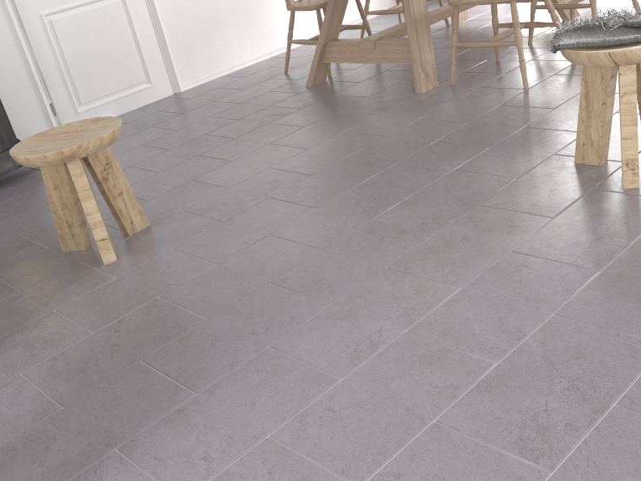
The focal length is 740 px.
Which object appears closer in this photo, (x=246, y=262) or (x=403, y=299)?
(x=403, y=299)

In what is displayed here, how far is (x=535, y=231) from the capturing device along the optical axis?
240 centimetres

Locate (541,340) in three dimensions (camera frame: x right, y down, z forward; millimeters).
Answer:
(560, 254, 1858)

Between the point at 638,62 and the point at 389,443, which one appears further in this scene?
the point at 638,62

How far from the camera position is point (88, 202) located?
9.32 ft

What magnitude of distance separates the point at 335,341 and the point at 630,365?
0.77 meters

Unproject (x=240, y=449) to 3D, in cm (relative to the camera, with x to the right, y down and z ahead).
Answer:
(-19, 49, 173)

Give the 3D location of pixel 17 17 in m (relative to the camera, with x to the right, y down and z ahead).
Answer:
(-1.89, -1.40, 4.75)

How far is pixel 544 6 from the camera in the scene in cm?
450

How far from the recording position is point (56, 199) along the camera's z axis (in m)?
3.01

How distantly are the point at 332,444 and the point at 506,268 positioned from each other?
856 mm

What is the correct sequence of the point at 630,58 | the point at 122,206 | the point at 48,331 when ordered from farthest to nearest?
1. the point at 122,206
2. the point at 48,331
3. the point at 630,58

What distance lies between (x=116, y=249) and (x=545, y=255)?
1699 mm

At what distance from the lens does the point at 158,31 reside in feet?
17.7

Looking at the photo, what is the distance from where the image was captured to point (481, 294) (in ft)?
6.96

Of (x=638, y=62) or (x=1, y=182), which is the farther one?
(x=1, y=182)

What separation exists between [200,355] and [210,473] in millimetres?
520

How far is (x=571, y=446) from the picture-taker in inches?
59.4

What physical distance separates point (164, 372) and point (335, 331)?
50 centimetres

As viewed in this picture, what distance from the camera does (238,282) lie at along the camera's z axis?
2.52 meters

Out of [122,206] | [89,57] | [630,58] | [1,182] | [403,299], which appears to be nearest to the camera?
[403,299]

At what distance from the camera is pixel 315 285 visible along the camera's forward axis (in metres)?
2.38

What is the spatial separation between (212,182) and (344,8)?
1810 mm
